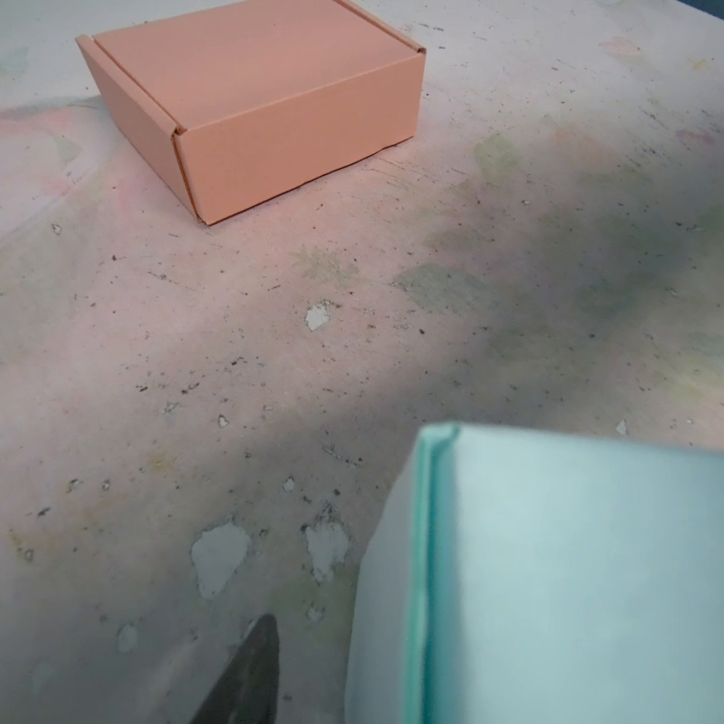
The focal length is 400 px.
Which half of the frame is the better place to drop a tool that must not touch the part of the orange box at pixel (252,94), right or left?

right

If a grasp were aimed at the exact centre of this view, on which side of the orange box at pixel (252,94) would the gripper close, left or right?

right

